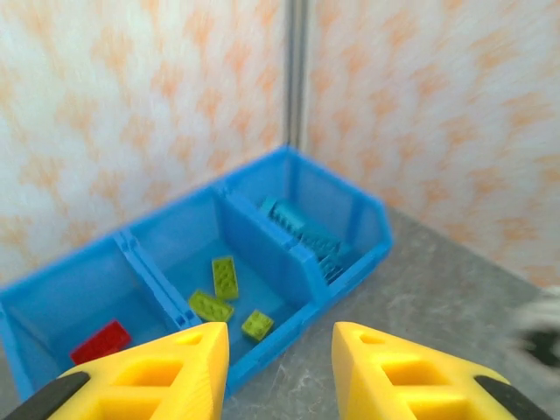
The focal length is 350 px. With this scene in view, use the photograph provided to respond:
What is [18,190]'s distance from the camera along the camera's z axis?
45.9 cm

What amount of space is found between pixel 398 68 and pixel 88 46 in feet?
1.53

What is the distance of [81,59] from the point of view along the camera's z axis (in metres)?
0.44

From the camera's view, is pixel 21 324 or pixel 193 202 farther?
pixel 193 202

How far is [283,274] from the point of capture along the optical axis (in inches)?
18.23

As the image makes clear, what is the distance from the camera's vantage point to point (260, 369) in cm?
40.6

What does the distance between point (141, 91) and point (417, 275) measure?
512mm

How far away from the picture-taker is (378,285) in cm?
52.4

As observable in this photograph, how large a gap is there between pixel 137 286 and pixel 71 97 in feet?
0.91

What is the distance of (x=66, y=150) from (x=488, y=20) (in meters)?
0.60

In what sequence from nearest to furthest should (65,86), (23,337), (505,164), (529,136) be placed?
1. (23,337)
2. (65,86)
3. (529,136)
4. (505,164)

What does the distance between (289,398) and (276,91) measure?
578 millimetres

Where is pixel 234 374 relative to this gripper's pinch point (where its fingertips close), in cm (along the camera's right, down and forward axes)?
(-4.5, 14.3, 27.8)

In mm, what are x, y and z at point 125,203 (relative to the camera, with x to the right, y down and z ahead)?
(-259, -13, 591)

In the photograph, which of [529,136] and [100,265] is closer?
[100,265]

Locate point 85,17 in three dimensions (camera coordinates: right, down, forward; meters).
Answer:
(-0.236, -0.240, 0.423)

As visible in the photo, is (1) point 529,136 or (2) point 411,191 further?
(2) point 411,191

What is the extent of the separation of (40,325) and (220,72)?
1.554ft

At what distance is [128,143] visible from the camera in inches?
21.43

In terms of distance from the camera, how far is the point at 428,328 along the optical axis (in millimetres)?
473

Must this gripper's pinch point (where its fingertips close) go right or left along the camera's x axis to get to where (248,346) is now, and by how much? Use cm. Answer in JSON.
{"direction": "left", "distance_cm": 3.6}

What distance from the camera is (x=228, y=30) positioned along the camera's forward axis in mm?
576

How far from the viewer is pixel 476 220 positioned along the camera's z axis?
60.5 centimetres

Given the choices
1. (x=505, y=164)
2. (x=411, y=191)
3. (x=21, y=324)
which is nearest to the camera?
(x=21, y=324)

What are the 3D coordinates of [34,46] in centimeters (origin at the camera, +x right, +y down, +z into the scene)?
(-28.4, -19.3, 40.1)

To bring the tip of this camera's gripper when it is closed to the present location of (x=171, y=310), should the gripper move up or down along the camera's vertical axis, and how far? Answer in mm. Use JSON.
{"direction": "down", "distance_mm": 71}

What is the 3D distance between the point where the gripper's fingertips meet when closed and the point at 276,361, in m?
0.38
